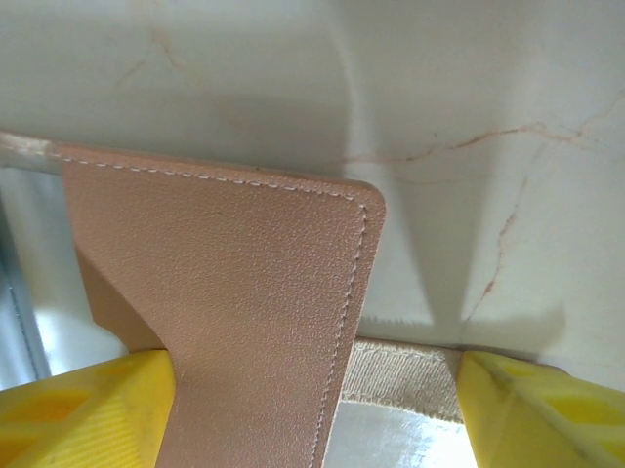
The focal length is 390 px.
From the hand's current position, the woven strip at [400, 370] is to the right.
